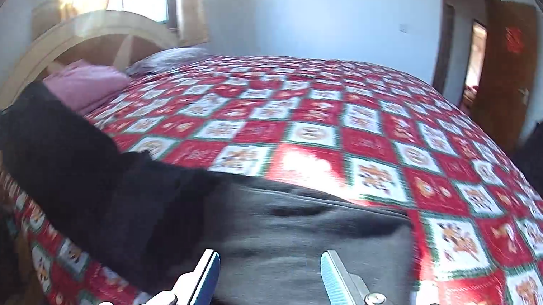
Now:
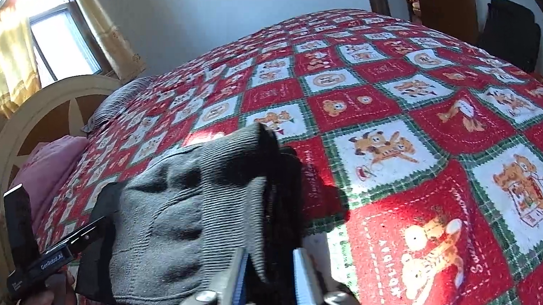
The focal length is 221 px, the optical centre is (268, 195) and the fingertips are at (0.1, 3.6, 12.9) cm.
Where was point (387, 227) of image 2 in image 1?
[459, 299]
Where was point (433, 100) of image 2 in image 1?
[489, 215]
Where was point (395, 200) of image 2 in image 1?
[465, 282]
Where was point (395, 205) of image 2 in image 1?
[465, 286]
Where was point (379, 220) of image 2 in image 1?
[455, 293]
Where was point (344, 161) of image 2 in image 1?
[436, 241]
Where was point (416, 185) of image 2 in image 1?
[477, 277]
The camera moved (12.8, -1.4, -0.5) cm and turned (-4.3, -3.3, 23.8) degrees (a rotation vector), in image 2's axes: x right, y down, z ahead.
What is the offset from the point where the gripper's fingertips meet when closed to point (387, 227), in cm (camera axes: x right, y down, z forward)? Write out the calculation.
Match in image 1: (459, 299)
Lens distortion: too large to triangulate
Estimated depth ≈ 12.3 cm
Right of the camera ≈ 7.4 cm
Down from the camera ≈ 2.0 cm
From the fingertips = (right, down, depth) - fingertips = (7.4, 2.0, 12.3) - (0.1, 3.6, 12.9) = (7.3, -1.6, -0.6) cm
Would the fingertips close on that exact spot? no
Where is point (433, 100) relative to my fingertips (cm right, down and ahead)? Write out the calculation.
Match in image 1: (489, 215)
Lens distortion: too large to triangulate
Estimated depth ≈ 17.5 cm
Right of the camera ≈ 18.0 cm
Down from the camera ≈ -10.4 cm
From the fingertips = (right, down, depth) - fingertips = (18.0, -10.4, 17.5) - (0.1, 3.6, 12.9) = (17.9, -14.0, 4.6) cm
Would the fingertips close on that exact spot? no
